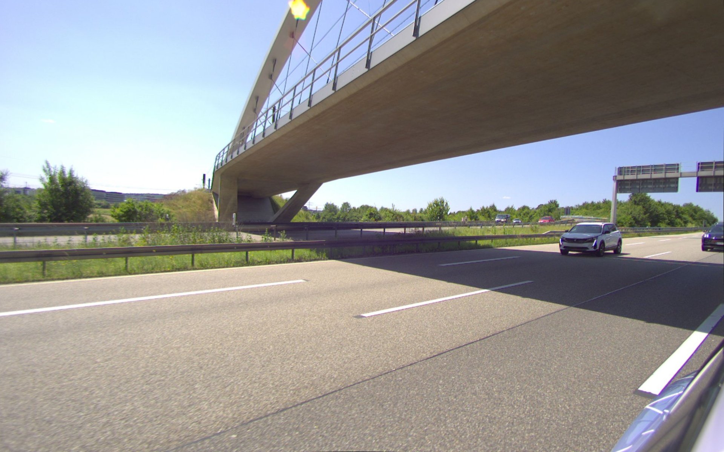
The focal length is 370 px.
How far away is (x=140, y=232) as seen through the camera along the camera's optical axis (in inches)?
571

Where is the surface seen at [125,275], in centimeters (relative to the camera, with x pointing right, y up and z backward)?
(-667, -149, -1075)

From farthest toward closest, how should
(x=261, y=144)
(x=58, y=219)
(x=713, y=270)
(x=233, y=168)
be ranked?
(x=233, y=168)
(x=58, y=219)
(x=261, y=144)
(x=713, y=270)

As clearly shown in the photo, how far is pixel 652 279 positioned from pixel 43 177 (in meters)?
33.2

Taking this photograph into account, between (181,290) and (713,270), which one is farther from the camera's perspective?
(713,270)

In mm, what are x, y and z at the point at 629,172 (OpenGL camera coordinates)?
(36825, 6426, -50637)

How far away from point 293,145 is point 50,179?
17629 millimetres

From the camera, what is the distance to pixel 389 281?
9494 mm

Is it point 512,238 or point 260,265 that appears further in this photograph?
point 512,238

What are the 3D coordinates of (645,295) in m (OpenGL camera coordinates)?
(6.07, -1.48, -7.87)

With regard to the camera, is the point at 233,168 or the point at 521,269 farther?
the point at 233,168

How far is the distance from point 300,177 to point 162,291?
102ft

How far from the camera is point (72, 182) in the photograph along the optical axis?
87.0ft

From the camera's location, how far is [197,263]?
13.2 m

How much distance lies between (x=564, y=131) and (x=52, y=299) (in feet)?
61.8

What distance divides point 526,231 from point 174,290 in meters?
28.2

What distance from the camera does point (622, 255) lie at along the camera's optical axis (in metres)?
17.8

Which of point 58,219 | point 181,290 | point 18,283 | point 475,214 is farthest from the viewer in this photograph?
point 475,214

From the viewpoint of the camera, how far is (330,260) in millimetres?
14980

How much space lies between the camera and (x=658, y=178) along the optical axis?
4842cm

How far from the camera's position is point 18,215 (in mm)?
24440

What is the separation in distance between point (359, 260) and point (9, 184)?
2531cm

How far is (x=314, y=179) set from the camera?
39155mm
